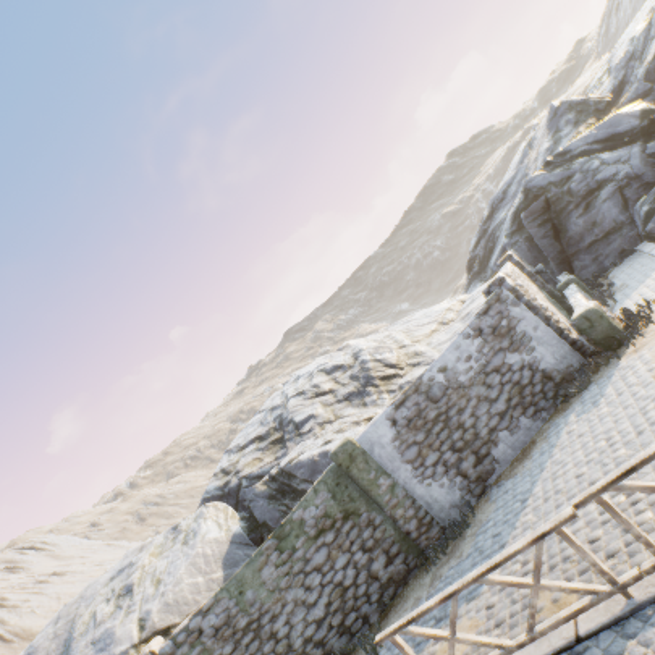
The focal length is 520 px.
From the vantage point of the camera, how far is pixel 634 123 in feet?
66.4

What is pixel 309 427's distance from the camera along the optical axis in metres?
19.6

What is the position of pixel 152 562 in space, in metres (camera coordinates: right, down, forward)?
(-5.41, 7.23, 15.57)

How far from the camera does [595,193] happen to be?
20.0m

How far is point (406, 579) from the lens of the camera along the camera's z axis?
11810mm

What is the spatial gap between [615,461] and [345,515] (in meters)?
5.82

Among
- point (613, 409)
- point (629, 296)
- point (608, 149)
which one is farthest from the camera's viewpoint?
point (608, 149)

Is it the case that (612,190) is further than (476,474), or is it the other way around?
(612,190)

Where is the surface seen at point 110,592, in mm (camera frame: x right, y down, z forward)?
(-6835, 8344, 15804)

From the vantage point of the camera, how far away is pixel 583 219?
814 inches

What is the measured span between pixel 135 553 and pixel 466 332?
13.6m

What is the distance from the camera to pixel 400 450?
12.5 metres

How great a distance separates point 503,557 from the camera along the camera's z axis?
6440 mm

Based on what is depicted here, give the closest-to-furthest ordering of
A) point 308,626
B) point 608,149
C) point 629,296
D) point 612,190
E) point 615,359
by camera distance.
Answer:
point 308,626
point 615,359
point 629,296
point 612,190
point 608,149

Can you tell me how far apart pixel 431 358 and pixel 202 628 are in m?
12.0

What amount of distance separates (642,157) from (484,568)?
17915mm

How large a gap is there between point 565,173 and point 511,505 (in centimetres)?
1552

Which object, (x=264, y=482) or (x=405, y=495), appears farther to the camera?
(x=264, y=482)

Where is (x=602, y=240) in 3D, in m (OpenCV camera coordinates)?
(10.46, -3.32, 20.47)

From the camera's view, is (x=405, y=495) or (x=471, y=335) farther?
(x=471, y=335)

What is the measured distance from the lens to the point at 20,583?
44.2 m

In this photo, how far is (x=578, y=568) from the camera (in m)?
7.33

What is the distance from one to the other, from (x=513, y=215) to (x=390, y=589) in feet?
59.4
